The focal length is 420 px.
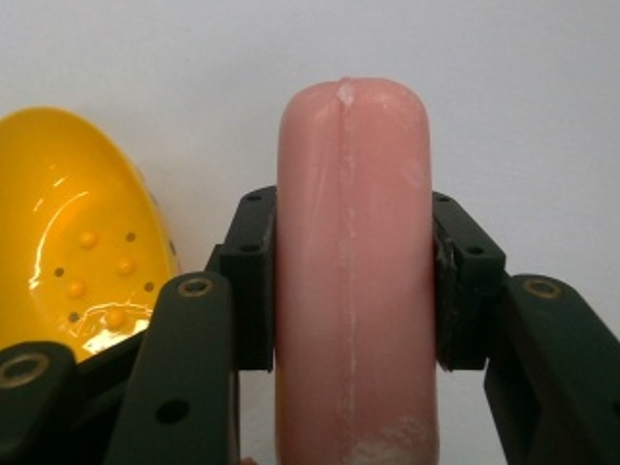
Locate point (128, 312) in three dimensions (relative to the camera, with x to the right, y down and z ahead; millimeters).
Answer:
(-74, 33, 172)

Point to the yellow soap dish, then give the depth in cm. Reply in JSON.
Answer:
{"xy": [43, 233], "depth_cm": 17.6}

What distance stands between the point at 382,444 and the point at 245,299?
35 millimetres

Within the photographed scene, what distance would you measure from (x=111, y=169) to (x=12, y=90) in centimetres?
10.7

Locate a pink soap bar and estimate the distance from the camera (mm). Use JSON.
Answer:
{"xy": [355, 262], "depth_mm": 71}

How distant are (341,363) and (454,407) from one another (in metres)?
0.14

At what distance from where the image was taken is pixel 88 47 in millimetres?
236

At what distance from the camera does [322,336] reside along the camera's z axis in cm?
7.3

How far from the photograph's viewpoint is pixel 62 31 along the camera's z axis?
239 mm

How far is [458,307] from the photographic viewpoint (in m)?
0.08

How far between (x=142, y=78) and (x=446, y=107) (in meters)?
0.17

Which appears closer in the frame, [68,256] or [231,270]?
[231,270]

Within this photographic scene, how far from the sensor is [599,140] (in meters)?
0.23

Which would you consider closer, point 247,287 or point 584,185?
point 247,287

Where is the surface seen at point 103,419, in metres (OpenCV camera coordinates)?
(-0.030, 0.027, 0.062)

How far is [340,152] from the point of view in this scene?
7.0 cm

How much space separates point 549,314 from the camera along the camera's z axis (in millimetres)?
66

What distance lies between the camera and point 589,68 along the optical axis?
0.782 feet

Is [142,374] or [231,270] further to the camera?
[231,270]
